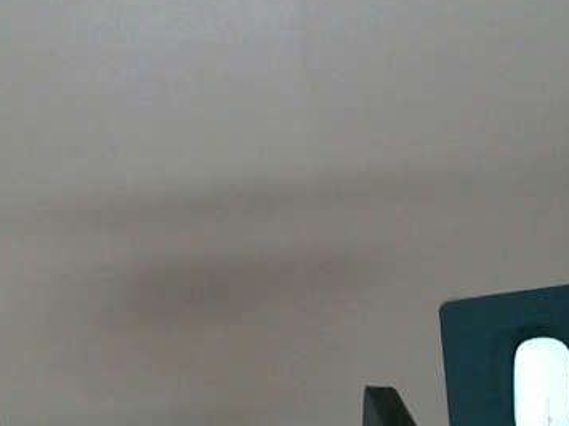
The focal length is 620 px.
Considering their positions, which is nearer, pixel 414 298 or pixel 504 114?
pixel 504 114

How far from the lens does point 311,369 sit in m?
0.664

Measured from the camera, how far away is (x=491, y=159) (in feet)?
2.046

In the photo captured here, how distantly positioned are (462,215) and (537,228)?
0.077m

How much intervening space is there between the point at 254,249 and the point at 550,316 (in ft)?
1.014

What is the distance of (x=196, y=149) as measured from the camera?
23.51 inches

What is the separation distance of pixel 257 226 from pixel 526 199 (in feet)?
0.874

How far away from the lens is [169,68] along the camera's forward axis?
0.576m

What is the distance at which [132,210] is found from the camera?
1.992ft

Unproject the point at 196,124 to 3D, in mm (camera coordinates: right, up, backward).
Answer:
(-86, 86, -591)

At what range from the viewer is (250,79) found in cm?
58.5

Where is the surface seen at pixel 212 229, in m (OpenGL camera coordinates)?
(-0.073, -0.016, -0.618)

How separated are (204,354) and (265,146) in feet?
0.742

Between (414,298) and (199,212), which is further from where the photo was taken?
(414,298)

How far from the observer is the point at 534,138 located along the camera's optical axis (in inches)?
24.49

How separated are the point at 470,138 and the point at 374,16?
0.494ft

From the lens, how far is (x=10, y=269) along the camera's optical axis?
61.2 cm

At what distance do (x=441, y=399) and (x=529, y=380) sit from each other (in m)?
0.089

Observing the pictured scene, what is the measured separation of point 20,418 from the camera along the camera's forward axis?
65.3 centimetres

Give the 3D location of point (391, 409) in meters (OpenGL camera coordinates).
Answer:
(0.023, -0.042, -0.139)
